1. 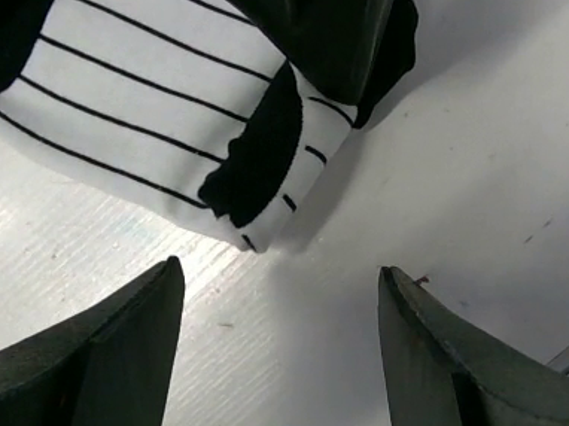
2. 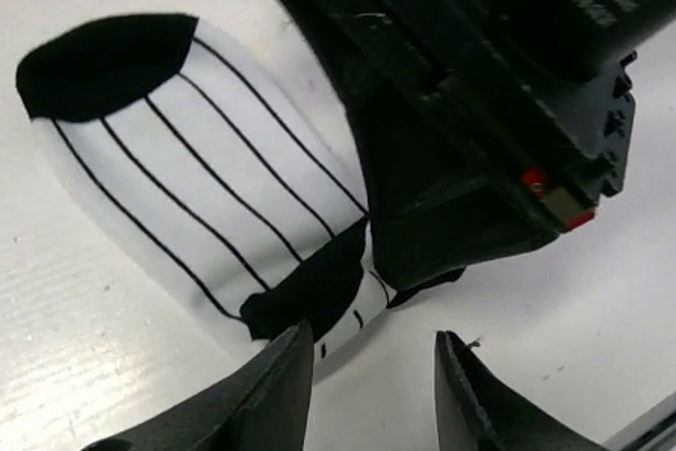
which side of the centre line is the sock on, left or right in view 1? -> left
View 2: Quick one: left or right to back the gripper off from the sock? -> right
